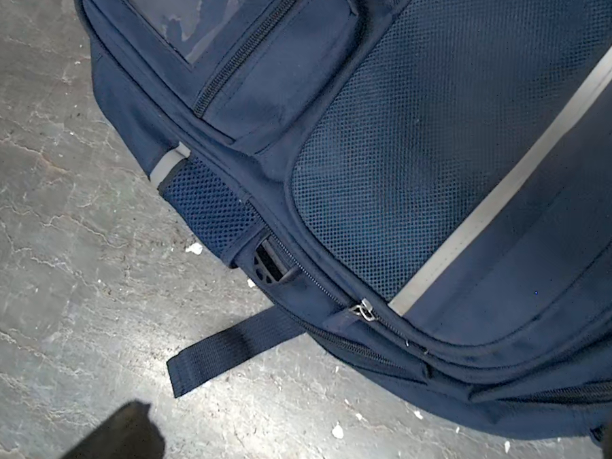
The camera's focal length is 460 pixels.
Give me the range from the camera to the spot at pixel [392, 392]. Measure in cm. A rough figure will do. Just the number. 29
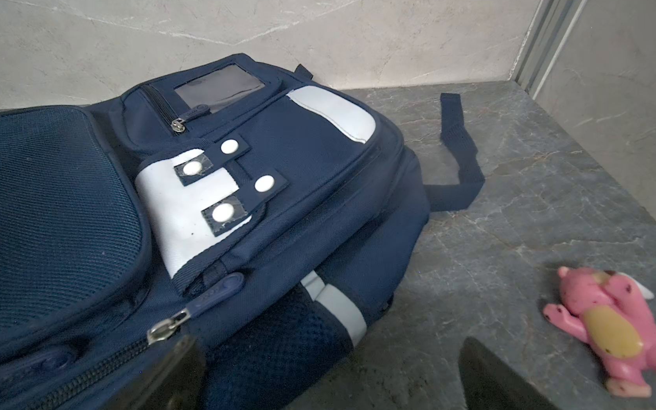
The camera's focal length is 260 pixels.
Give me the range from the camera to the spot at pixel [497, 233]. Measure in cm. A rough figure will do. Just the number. 22
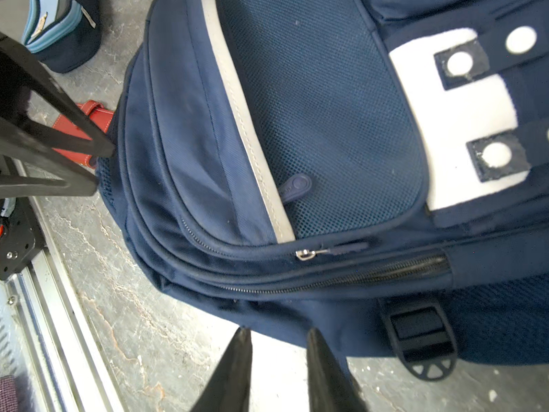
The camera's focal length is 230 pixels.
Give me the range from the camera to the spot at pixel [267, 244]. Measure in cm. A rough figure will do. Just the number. 12
